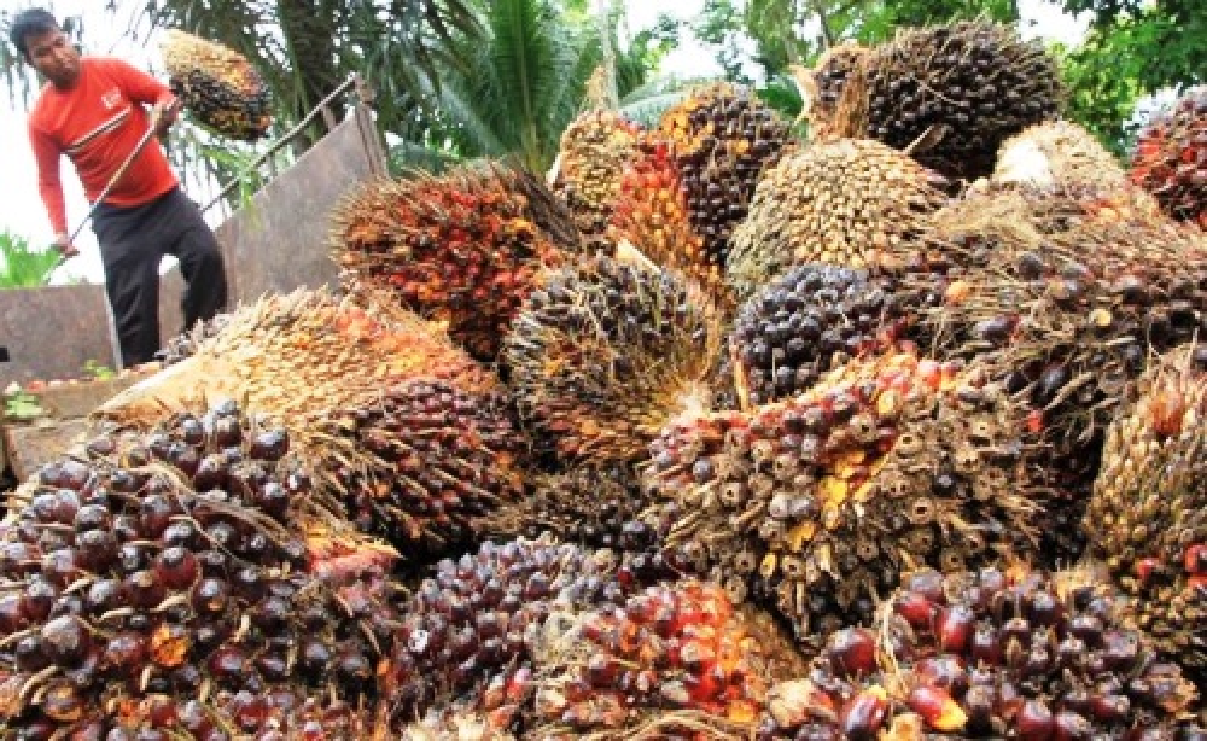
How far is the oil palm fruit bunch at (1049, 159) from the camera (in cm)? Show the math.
Opposite edges: (989, 177), (1125, 173)
Real size ≈ 31.3 cm
Apparent size = √((1125 − 989)² + (177 − 173)²) = 136 px
Focal length ≈ 1110 px
Distance = focal length × real size ÷ apparent size = 1110 × 31.3 ÷ 136 = 255.5 cm
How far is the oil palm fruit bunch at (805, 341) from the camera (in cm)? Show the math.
Opposite edges: (745, 390), (889, 289)
Real size ≈ 29.3 cm
Apparent size = √((889 − 745)² + (390 − 289)²) = 176 px
Distance = focal length × real size ÷ apparent size = 1110 × 29.3 ÷ 176 = 184.8 cm
